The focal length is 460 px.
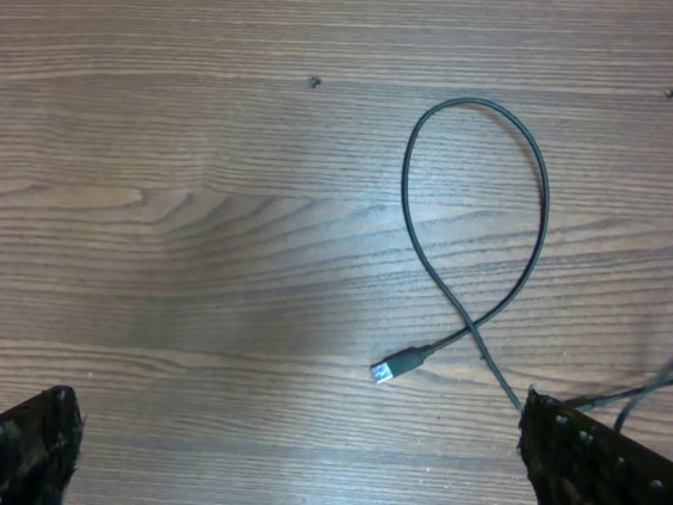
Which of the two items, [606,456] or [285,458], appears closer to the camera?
[606,456]

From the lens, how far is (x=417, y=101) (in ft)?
1.155

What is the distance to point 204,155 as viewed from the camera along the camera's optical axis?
13.56 inches

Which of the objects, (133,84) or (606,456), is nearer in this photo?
(606,456)

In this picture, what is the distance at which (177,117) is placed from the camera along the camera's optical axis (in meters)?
0.343

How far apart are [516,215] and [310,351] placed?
0.190 m

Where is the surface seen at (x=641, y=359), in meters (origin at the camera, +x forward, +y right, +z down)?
(0.366, 0.236, 0.083)

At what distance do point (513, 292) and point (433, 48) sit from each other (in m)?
0.196

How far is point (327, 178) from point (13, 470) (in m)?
0.297

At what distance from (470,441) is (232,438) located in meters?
0.186

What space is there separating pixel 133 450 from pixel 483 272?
30.6cm

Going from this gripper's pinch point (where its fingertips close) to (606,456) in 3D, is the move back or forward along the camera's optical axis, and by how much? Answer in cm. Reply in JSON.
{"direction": "back", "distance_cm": 2.2}

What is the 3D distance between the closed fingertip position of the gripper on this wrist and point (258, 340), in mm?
262

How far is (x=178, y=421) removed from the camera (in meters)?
0.348

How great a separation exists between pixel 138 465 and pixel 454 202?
321 mm

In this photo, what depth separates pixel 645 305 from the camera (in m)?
0.365

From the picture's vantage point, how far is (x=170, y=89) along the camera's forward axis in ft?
1.122

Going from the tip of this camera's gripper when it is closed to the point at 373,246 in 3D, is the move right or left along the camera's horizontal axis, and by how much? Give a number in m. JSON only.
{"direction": "right", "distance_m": 0.035}

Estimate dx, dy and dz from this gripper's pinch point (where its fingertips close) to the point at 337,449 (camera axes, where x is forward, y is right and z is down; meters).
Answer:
(0.260, 0.007, 0.120)

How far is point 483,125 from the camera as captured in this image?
355 millimetres

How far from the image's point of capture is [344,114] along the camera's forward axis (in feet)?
1.146

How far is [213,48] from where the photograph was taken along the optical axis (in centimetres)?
34.3

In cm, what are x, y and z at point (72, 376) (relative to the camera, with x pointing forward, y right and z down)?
(34.2, -20.7, 9.7)

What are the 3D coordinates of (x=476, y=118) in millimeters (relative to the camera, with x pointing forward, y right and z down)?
(355, 106, -102)
